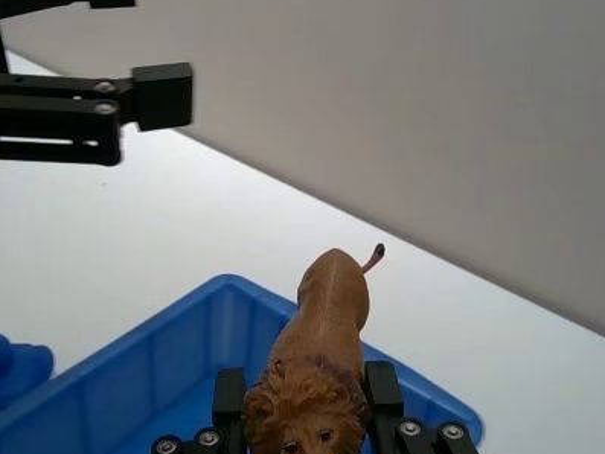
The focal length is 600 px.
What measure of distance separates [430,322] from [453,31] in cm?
23.0

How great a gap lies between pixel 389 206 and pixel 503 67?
0.551 ft

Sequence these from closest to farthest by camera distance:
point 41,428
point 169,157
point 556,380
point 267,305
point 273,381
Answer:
point 273,381 → point 41,428 → point 267,305 → point 556,380 → point 169,157

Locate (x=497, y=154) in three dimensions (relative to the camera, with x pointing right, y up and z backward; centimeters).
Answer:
(15.9, 5.9, -49.4)

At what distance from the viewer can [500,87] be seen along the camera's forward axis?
472mm

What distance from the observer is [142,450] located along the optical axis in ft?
1.108

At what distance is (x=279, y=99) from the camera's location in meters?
0.609

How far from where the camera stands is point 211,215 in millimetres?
565

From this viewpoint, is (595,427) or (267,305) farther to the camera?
(595,427)

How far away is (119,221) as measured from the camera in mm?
539

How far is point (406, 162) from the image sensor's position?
0.548 metres

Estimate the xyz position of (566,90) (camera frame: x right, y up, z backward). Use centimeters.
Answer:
(19.3, 10.0, -44.3)

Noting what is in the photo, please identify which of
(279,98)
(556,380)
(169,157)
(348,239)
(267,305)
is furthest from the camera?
(169,157)

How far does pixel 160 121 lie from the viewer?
18.6 cm

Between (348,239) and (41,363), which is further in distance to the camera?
(348,239)

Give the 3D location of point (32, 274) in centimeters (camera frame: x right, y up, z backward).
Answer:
(-21.4, -3.8, -46.9)

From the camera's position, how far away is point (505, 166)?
1.617ft

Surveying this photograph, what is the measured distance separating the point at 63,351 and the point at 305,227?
0.805 ft

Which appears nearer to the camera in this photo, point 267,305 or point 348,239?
point 267,305

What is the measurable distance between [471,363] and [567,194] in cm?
15.3

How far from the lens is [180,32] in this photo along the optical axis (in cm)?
65.4

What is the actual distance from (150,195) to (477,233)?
0.308 m

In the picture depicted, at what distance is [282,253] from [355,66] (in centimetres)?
18.1
